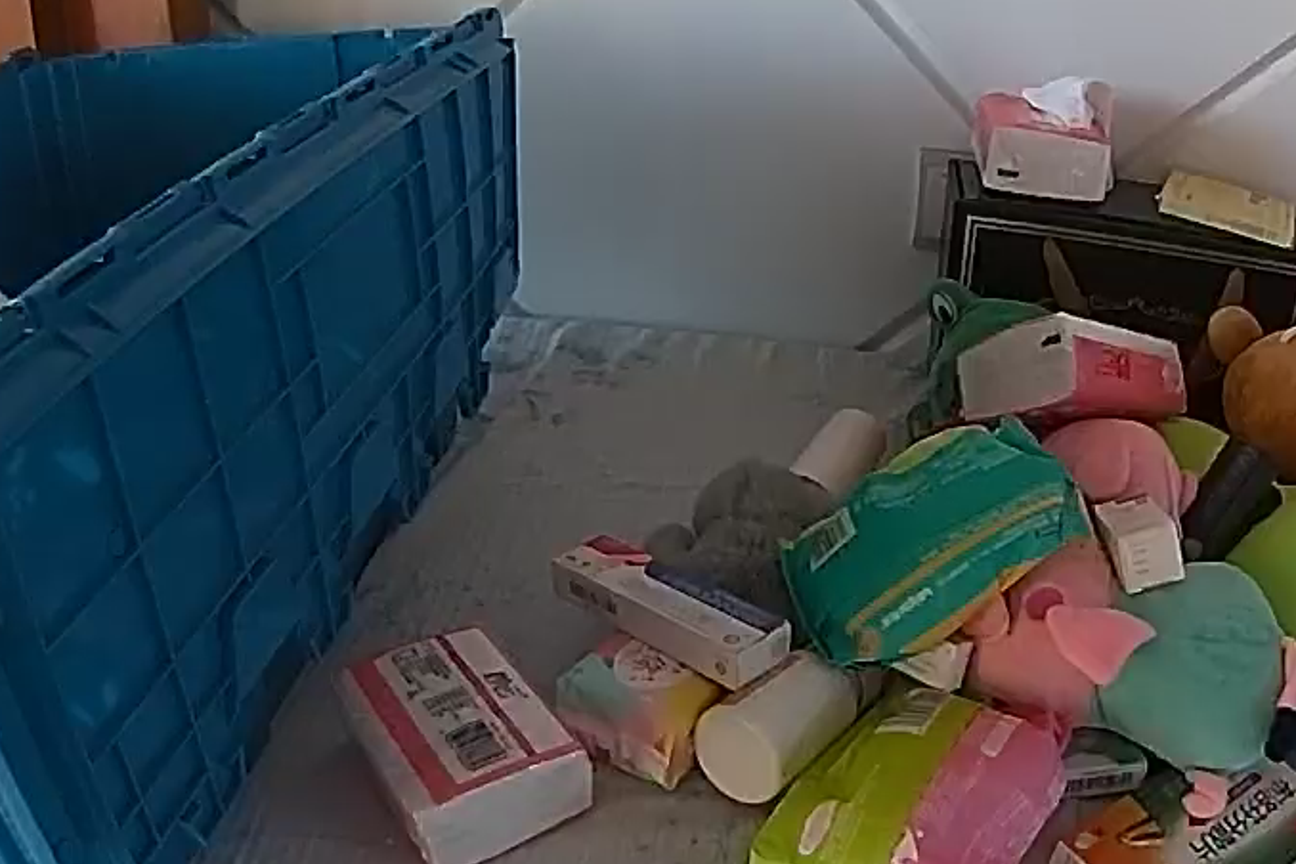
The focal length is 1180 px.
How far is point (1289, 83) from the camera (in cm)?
76.9
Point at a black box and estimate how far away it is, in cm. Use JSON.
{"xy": [1128, 255], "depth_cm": 75.6}
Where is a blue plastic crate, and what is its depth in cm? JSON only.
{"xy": [172, 484], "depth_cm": 39.7}
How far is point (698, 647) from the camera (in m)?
0.572
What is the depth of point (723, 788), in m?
0.558
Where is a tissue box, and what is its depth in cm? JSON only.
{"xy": [1042, 144], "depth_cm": 74.1}
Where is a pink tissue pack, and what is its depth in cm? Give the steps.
Location: (463, 752)
Edge pixels: (377, 783), (540, 701)
Size in the image = sqrt((540 - 377)^2 + (783 - 701)^2) = 182 px
Real size: about 8.6 cm
Distance from the camera = focal length * real size / size in the image = 1180 * 8.6 / 182 = 55.8 cm
